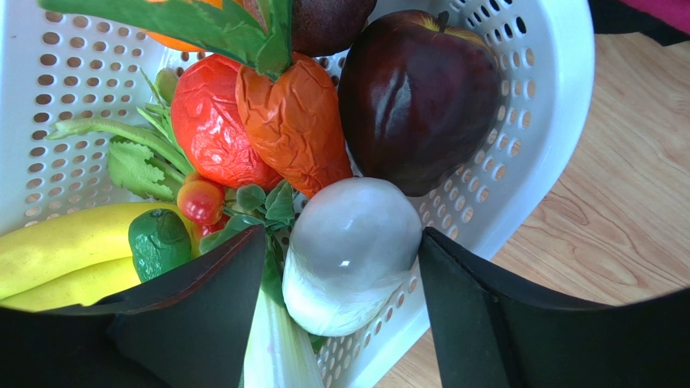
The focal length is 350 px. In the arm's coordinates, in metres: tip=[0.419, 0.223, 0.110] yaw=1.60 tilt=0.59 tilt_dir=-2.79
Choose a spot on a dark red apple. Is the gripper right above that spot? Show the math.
Dark red apple: pixel (417, 97)
Spot straight below the gripper: (339, 232)
Offset right in the picture ~ 0.029 m
Offset up in the picture ~ 0.056 m
Picture right, in the arm's axes = (cos(yaw), sin(yaw)) = (cos(1.60), sin(1.60)) = (-0.029, 1.000)
Picture up, in the arm's axes = (-sin(yaw), cos(yaw)) = (-1.000, -0.029)
Move = offset right * picture right + offset up * picture up = 0.029 * (-0.029, 1.000) + 0.056 * (-1.000, -0.029) = (-0.057, 0.027) m
Target = tip + move = (0.419, 0.223) + (-0.057, 0.027) = (0.362, 0.250) m
Distance to move = sqrt((-0.057)**2 + 0.027**2) = 0.063 m
Lined up (within 0.02 m)? 0.063 >= 0.02, so no
